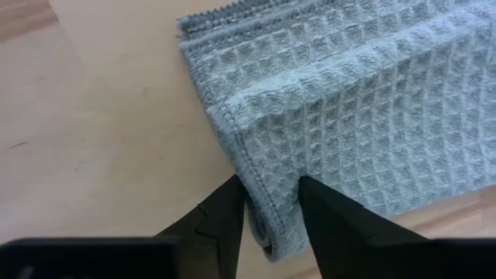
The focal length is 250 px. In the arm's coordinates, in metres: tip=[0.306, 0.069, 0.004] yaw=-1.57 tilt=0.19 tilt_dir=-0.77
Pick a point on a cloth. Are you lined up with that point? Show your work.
Cloth: at (271, 209)
Spot straight below the gripper: (273, 185)
Gap right in the picture ≈ -0.003 m
Gap up in the picture ≈ -0.005 m
Picture right, in the arm's axes = (cos(yaw), sin(yaw)) = (cos(-1.57), sin(-1.57)) = (0.001, -1.000)
Picture up, in the arm's axes = (-sin(yaw), cos(yaw)) = (1.000, 0.001)
Move = gap right × picture right + gap up × picture up = -0.003 × (0.001, -1.000) + (-0.005) × (1.000, 0.001) = (-0.005, 0.003) m
New position = tip + move = (0.306, 0.069) + (-0.005, 0.003) = (0.301, 0.072) m
Length of the move = √((-0.005)² + 0.003²) = 0.006 m
Lined up (within 0.02 m)? 0.006 < 0.02, so yes
